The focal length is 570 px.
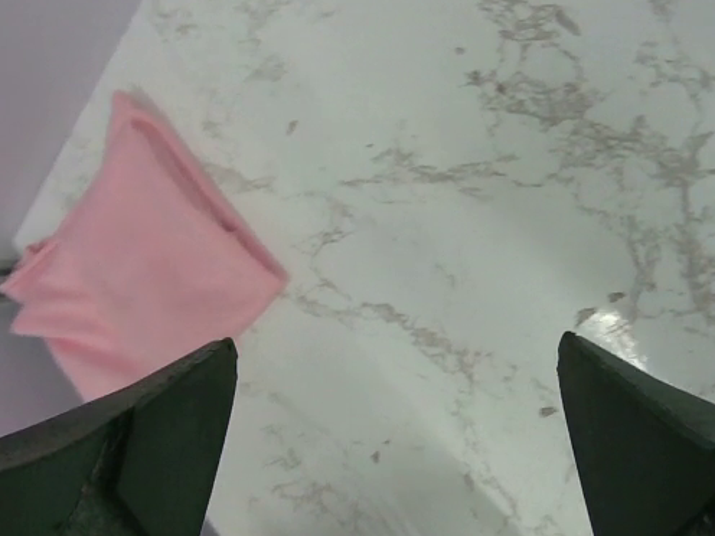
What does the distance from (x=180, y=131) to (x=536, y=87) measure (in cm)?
27.0

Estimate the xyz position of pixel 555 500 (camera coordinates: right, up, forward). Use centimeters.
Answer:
(12.0, -14.2, 33.1)

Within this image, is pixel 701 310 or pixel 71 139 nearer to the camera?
pixel 701 310

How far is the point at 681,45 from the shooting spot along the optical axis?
27.7 cm

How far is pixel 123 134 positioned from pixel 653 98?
1.177 feet

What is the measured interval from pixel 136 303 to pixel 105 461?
0.387 m

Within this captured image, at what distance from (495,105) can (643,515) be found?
0.272m

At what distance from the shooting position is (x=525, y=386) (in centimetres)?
33.4

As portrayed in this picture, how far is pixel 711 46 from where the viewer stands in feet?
0.887

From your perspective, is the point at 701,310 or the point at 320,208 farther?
the point at 320,208

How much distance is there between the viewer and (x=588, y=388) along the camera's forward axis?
12.1cm

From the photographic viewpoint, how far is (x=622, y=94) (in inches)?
11.52

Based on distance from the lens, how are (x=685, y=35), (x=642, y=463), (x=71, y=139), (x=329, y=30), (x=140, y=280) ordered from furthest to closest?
(x=71, y=139), (x=140, y=280), (x=329, y=30), (x=685, y=35), (x=642, y=463)

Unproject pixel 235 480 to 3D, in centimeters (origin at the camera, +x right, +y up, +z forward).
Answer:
(-9.7, -17.0, 45.5)

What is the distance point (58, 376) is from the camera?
54.8cm

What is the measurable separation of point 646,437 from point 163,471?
0.087 metres

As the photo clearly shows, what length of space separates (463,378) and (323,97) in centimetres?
20.6

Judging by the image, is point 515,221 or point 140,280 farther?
point 140,280

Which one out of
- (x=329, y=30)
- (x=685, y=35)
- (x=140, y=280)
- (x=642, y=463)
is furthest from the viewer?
(x=140, y=280)

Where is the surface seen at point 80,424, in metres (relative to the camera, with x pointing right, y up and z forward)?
(-0.044, -0.025, 0.093)

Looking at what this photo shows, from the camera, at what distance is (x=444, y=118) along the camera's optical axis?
34.2cm

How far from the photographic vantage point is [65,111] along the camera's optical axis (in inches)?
19.24

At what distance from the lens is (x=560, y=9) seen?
11.97 inches
